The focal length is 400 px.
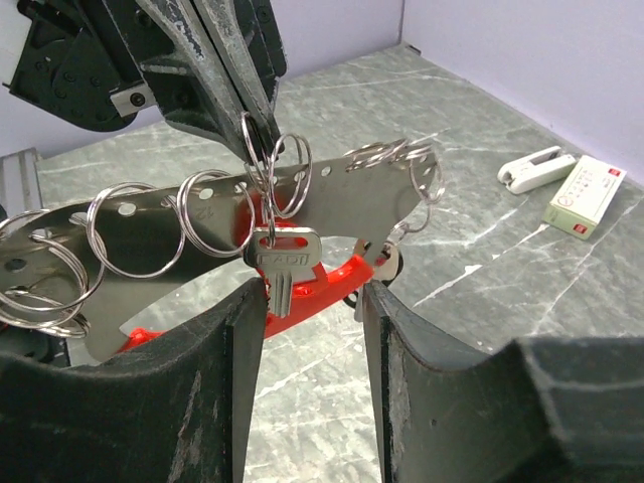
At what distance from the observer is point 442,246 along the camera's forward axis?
0.475 meters

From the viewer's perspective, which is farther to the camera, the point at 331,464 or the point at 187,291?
the point at 187,291

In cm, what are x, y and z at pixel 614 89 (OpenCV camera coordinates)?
(38.8, -20.4, 53.3)

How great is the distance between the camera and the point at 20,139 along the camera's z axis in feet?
1.970

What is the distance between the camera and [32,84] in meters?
0.227

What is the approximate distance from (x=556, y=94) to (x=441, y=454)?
2.266ft

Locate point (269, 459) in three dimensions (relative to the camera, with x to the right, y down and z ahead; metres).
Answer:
(-0.051, 0.187, 0.332)

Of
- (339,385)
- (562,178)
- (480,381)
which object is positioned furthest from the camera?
(562,178)

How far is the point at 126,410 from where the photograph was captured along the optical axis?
0.170 ft

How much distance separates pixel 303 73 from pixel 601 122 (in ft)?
1.708

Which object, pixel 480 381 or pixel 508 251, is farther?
pixel 508 251

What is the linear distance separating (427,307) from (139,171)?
0.452 meters

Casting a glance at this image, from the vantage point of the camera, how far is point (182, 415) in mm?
71

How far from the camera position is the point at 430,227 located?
0.495m

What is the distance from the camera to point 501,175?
52.9 centimetres

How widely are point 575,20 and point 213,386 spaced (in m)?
0.669

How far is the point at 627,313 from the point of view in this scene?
1.346ft
